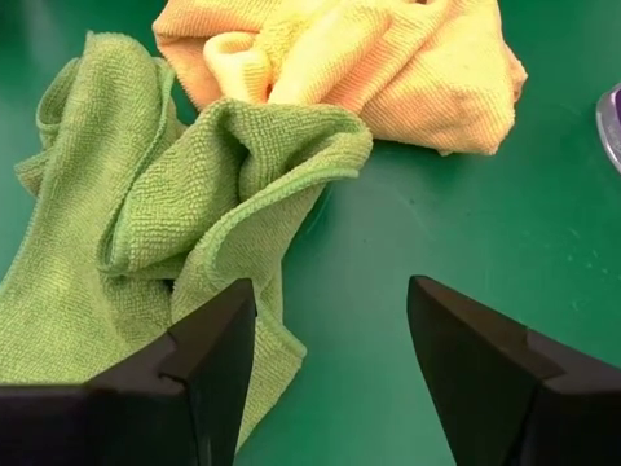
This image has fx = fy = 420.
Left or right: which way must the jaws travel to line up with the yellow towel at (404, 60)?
right
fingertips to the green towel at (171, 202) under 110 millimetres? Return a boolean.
true
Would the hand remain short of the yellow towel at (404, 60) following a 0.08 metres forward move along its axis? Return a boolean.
true
